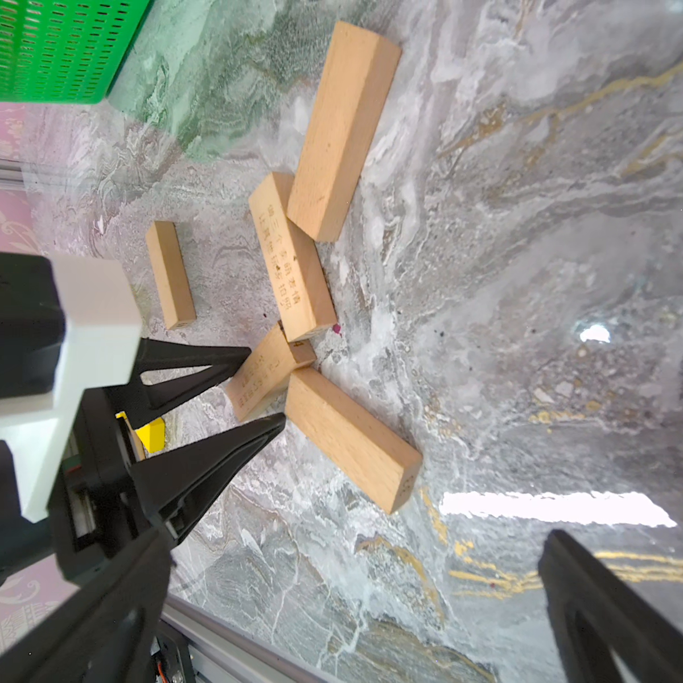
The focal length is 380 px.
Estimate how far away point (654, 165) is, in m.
0.099
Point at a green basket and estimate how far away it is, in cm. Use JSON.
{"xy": [33, 50], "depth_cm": 26.8}
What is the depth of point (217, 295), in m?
0.268
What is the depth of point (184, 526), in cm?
19.6
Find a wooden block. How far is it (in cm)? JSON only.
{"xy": [363, 58], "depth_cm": 14.0}
